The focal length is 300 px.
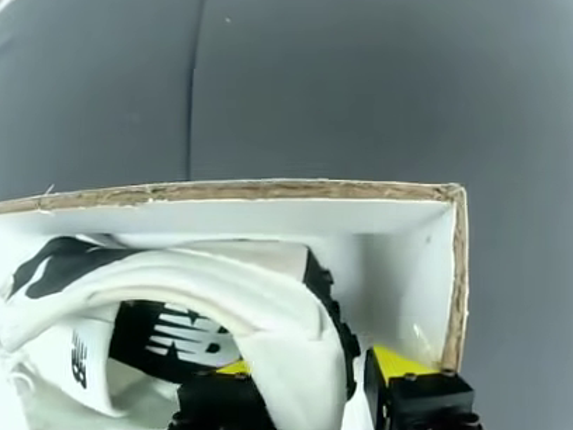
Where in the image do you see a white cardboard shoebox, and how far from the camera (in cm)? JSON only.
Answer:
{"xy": [399, 256], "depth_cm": 10.1}

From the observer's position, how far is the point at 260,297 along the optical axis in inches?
3.58

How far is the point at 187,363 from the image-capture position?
127 mm

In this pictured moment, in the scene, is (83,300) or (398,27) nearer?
(83,300)

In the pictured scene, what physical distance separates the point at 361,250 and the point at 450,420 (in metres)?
0.081

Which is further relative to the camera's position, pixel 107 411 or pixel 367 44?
pixel 367 44

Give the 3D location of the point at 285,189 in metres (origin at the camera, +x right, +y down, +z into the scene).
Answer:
(0.000, -0.006, 0.072)

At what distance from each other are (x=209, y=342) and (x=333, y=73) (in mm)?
171

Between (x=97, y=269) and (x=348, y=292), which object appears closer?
(x=97, y=269)

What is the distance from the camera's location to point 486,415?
16.2 centimetres

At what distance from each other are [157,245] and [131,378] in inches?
2.80

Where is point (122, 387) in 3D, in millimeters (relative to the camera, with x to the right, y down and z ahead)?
(-81, 78, 107)

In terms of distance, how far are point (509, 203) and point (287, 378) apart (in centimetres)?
19.1

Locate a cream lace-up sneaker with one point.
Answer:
(287, 312)

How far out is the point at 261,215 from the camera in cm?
8.6

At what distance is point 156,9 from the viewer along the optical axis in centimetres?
18.3

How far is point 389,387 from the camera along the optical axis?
0.074 m

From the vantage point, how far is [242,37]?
0.586ft

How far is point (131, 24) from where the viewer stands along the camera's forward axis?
0.184 meters
